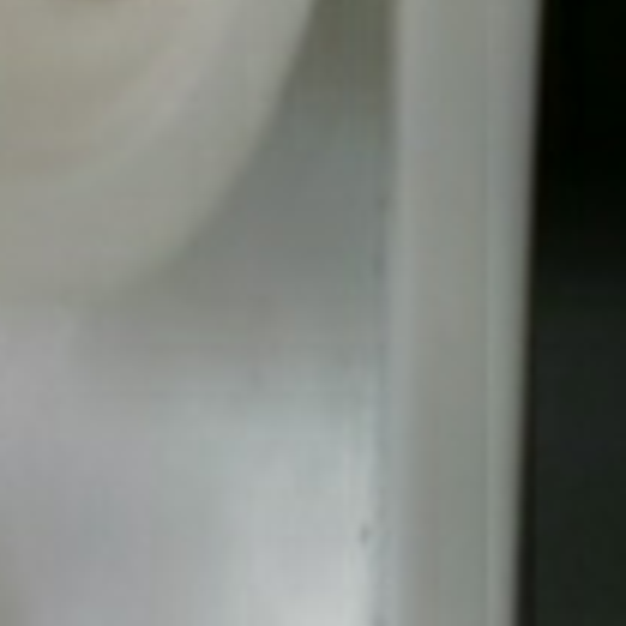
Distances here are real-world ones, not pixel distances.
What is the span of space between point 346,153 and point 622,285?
2.7cm

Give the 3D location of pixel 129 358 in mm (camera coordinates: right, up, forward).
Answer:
(-17, -2, 89)

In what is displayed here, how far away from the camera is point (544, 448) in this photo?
0.086 metres

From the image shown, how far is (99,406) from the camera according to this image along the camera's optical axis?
0.091m

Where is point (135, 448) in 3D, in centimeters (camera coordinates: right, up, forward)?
(-1.7, -0.7, 9.1)

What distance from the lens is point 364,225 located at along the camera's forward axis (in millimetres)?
81

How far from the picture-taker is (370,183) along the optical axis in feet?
0.260

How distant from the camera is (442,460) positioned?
7.9 centimetres

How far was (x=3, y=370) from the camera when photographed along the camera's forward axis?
9.0cm

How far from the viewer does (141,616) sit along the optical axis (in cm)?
9.6

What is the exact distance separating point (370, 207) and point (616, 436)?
2.9 centimetres

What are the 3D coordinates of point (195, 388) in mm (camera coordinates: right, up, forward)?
(-11, -4, 90)

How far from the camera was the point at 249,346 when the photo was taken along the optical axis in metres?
0.089

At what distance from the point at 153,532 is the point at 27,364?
0.015 m

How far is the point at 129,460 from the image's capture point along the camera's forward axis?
0.301 feet
